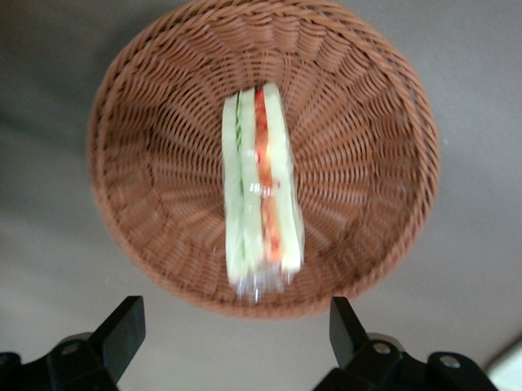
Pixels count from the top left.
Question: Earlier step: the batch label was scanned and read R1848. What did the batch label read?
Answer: The batch label read R1848.

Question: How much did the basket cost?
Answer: Can't tell from the photo.

Question: Determine whether the gripper is lined up with the sandwich @ [261, 186] to a tolerance of 2.4 cm. (yes/no)
Answer: no

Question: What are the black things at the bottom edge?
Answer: They are the fingers of a gripper.

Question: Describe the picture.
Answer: A wrapped sandwich with green and orange-red filling lies in a round brown woven basket on a grey surface, with two black gripper fingers at the bottom edge.

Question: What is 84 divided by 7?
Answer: 84 divided by 7 is 12.

Question: Which gripper-frame move puts the fingers right at the basket @ [147, 123], in cm?
Answer: left by 9 cm, up by 10 cm and forward by 14 cm

